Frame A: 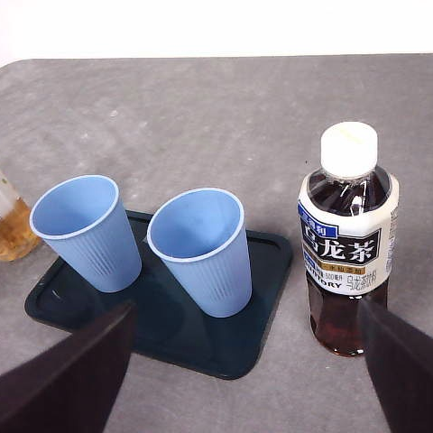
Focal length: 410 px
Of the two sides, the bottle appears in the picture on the right.
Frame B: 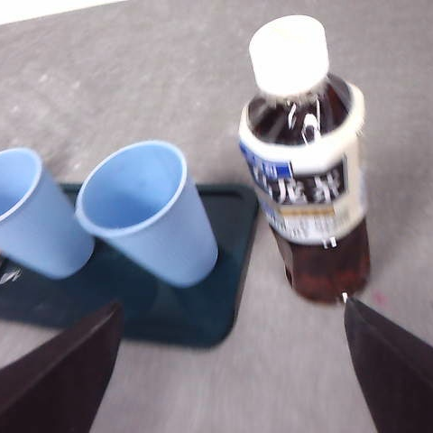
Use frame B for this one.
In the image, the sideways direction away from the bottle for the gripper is left.
